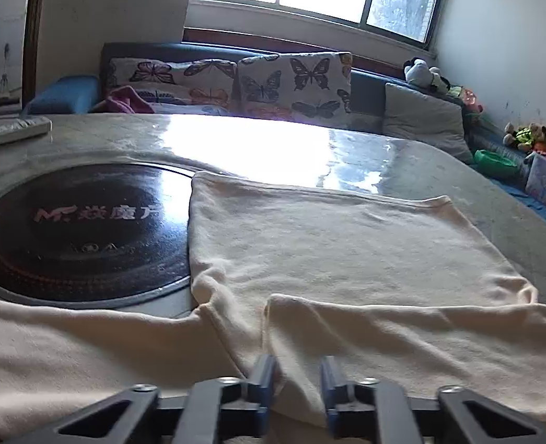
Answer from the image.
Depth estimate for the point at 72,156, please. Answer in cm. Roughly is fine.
Around 40 centimetres.
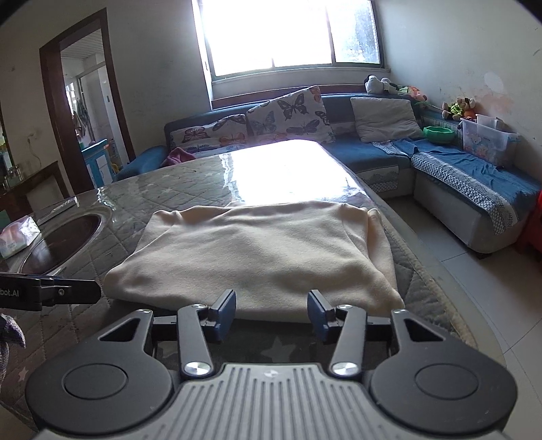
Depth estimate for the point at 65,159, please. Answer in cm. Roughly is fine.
Around 186 centimetres.
